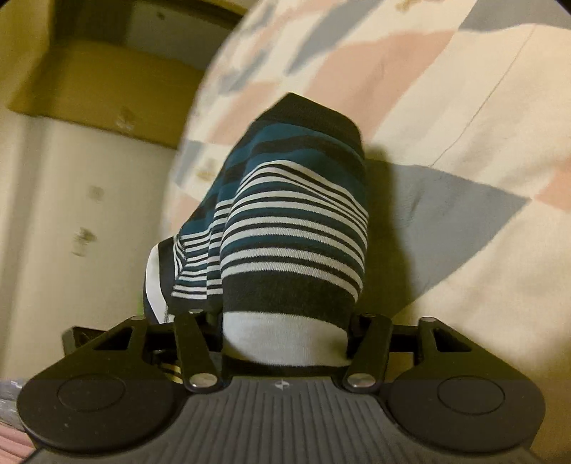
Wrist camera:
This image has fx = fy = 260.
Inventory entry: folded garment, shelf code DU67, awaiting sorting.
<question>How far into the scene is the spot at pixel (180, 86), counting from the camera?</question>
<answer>1835mm</answer>
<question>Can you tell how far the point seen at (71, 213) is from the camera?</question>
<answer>1373mm</answer>
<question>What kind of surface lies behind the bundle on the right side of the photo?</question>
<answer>It is a pale fabric surface, like a bedspread, with a geometric pattern in pink and grey.</answer>
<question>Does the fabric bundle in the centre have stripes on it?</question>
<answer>Yes, it has light stripes across dark fabric.</answer>
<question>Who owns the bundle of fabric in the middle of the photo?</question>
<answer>Can't tell from the photo.</answer>
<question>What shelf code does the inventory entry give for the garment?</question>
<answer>The shelf code given is DU67.</answer>
